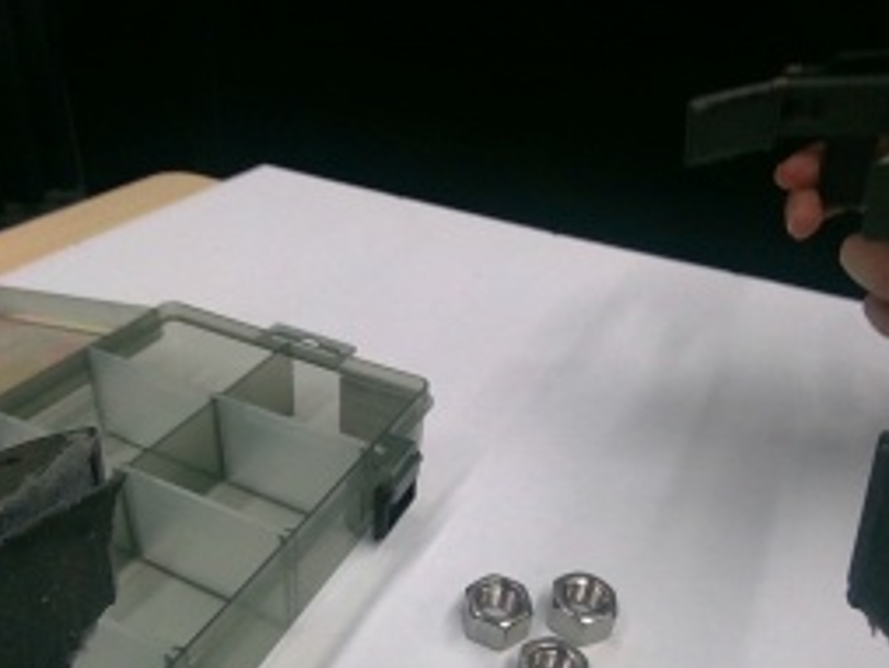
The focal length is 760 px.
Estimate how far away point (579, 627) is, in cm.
24.4
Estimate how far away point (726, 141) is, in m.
0.308
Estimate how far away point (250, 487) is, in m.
0.295
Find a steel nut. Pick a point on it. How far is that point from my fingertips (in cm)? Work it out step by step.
Where the fingertips would meet: pixel (477, 456), depth: about 11.4 cm
Steel nut: pixel (586, 603), depth: about 25.5 cm
Forward = object depth - fingertip depth = 25.5 - 11.4 = 14.1 cm
Right of the fingertips: about 4.8 cm
Down from the fingertips: about 5.9 cm
Total distance = sqrt(forward^2 + right^2 + down^2) = sqrt(14.1^2 + 4.8^2 + 5.9^2) = 16.0 cm
